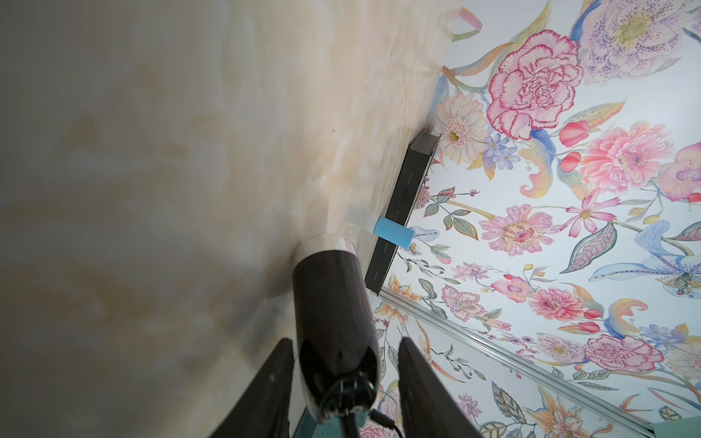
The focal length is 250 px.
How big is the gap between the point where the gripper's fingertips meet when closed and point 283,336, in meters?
0.078

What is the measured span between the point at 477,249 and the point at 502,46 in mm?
451

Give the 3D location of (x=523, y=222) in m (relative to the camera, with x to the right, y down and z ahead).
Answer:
(0.405, 0.020, 0.565)

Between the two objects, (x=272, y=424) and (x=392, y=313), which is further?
(x=392, y=313)

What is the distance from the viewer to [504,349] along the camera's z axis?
0.880 m

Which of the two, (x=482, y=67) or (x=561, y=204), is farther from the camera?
(x=561, y=204)

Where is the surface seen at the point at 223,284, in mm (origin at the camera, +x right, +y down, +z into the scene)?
(-40, 21, 80)

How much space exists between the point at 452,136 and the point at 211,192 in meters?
0.544

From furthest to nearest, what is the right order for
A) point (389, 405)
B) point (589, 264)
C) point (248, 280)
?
point (389, 405) → point (589, 264) → point (248, 280)

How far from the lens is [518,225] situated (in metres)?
0.573

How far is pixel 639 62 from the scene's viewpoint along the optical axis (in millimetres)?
345

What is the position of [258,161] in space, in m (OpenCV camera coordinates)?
(-0.027, -0.015, 0.074)

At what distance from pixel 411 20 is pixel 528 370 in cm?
110.7

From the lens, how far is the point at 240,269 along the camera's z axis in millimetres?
86

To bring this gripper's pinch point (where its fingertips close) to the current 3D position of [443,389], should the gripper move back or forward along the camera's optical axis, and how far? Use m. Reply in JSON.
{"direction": "back", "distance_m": 0.026}

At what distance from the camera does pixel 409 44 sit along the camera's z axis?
181 mm

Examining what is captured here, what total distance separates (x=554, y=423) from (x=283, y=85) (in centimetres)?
117.6

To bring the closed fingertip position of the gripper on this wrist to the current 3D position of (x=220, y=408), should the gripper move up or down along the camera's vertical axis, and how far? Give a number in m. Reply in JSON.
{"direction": "down", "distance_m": 0.033}

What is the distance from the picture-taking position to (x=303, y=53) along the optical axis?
7.5 cm

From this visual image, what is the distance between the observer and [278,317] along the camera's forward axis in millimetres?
137

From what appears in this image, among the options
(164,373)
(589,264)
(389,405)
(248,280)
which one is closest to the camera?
(164,373)

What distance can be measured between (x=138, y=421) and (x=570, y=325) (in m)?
0.947

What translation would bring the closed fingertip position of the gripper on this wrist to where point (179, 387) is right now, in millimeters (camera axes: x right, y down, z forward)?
(-54, 2, -16)

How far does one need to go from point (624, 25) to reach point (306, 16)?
1.650 feet

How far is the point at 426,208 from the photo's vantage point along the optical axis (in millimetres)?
664

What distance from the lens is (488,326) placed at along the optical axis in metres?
0.846

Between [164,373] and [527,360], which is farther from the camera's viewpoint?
[527,360]
